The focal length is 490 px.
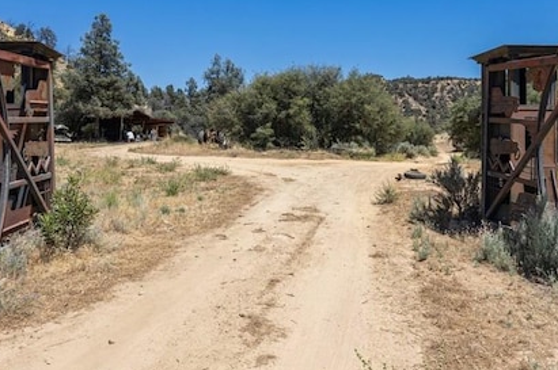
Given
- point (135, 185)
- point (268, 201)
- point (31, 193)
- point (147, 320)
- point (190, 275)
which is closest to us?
point (147, 320)

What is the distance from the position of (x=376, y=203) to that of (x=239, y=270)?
5.00 m

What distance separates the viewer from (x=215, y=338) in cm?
404

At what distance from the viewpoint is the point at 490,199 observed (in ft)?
25.4

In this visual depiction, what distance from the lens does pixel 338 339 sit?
408cm

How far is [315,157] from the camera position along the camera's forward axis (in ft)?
77.1

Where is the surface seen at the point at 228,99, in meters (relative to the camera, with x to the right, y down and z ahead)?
(-3.35, -5.69, 32.30)

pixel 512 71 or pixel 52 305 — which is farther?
pixel 512 71

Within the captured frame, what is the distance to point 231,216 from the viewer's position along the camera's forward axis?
8945 millimetres

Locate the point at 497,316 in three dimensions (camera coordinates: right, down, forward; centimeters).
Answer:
(189, 113, 445)

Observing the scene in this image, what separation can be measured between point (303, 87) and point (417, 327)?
26878 mm

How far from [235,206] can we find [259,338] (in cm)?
588

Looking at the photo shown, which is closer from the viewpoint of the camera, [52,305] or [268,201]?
[52,305]

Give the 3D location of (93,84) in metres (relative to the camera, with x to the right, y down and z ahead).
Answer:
(-15.32, -8.27, 39.61)

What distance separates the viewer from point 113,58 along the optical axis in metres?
40.7

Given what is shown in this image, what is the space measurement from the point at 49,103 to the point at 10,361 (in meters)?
4.53

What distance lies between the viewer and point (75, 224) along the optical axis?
20.3ft

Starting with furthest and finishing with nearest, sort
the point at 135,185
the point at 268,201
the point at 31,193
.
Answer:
the point at 135,185 > the point at 268,201 > the point at 31,193

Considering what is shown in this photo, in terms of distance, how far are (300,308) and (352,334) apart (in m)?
0.67

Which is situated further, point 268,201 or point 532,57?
point 268,201

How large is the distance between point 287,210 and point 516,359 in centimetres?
603

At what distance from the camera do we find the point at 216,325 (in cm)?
427

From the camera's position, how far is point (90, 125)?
40.9 m
